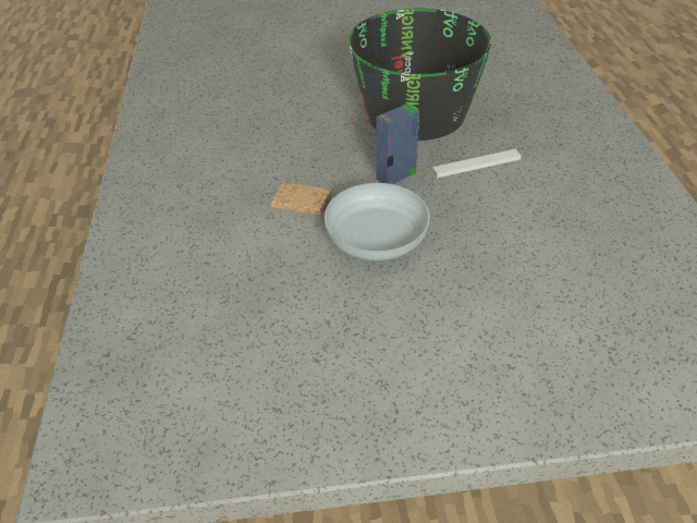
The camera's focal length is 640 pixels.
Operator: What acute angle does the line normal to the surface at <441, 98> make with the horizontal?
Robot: 11°.
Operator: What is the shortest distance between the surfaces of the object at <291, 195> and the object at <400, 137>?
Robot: 5.1 centimeters.
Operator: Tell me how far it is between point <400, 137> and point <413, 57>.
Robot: 19.7 centimeters.
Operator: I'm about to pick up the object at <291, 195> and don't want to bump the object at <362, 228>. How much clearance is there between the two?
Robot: 2.0 centimeters.
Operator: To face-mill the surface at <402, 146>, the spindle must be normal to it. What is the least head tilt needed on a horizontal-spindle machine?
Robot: 0°.
